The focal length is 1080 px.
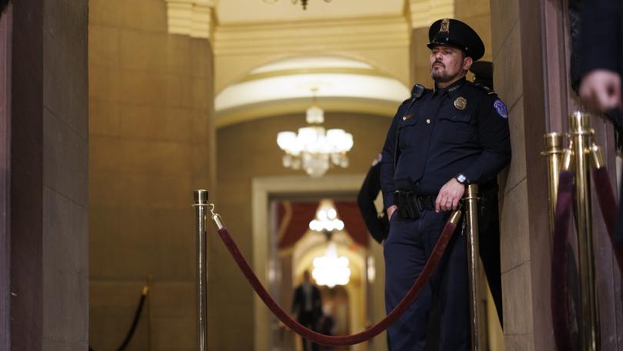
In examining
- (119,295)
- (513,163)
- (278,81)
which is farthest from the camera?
(278,81)

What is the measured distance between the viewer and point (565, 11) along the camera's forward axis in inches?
169

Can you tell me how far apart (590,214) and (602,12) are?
99 cm

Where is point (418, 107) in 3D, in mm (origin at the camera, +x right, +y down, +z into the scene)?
(523, -332, 5305)

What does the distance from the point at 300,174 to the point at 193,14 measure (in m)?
5.23

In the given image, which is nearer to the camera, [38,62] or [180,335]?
[38,62]

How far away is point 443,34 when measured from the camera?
516 centimetres

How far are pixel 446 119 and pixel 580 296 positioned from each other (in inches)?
56.9

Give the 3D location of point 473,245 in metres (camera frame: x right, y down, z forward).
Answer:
(0.73, 0.31, 4.84)

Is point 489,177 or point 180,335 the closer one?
point 489,177

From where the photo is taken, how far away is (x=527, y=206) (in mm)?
4496

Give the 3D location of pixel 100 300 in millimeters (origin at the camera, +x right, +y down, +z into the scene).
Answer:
(-2055, 1217, 10546)

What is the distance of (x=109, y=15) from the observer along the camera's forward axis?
1090 cm

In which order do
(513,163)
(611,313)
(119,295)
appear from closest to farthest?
(611,313) → (513,163) → (119,295)

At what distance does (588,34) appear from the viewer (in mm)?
2971

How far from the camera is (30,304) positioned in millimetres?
4207

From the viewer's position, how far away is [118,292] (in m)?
10.6

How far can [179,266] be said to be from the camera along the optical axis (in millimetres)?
11070

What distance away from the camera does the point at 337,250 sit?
37.5 metres

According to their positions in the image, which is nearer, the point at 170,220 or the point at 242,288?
the point at 170,220

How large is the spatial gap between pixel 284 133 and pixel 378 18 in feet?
9.51

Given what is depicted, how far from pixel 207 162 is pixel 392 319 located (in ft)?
22.5

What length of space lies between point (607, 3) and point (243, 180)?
1362 centimetres
